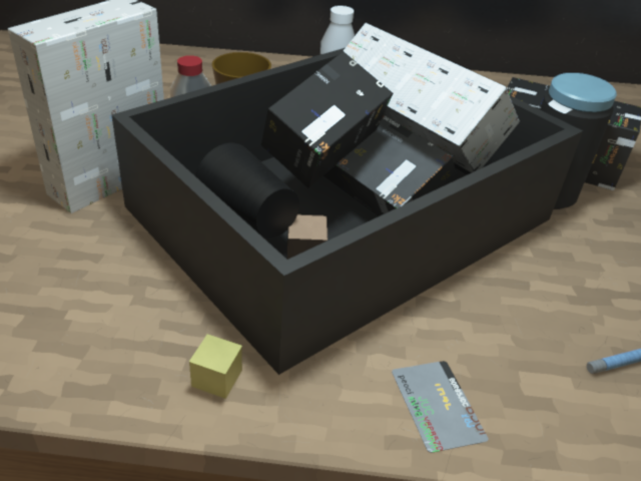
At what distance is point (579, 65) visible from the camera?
1.083m

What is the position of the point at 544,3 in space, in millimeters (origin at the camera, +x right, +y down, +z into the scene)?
(344, -365, 1023)

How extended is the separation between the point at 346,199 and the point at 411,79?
0.160m

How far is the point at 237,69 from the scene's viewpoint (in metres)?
0.921

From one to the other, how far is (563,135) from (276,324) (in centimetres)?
37.7

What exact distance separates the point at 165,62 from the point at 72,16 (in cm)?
39.3

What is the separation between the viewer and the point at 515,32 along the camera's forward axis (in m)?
1.054

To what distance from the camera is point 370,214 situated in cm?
76.4

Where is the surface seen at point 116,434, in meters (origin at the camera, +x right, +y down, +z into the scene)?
(-0.164, 0.156, 0.517)

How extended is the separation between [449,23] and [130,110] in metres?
0.588

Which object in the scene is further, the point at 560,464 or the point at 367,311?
the point at 367,311

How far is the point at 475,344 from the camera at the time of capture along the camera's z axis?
624 mm

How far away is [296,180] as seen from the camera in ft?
2.648

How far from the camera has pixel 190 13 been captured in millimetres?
1065

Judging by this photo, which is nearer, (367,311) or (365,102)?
(367,311)

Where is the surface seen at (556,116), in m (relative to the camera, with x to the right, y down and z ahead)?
(0.259, -0.136, 0.733)

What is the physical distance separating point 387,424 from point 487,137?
1.033 ft

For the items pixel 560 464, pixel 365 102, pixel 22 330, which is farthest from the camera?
pixel 365 102

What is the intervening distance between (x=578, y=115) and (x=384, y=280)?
0.300 m

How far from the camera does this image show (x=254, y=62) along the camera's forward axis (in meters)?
0.914

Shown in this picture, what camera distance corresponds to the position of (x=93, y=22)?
0.649 metres

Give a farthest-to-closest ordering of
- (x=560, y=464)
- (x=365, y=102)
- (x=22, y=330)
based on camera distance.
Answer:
(x=365, y=102)
(x=22, y=330)
(x=560, y=464)
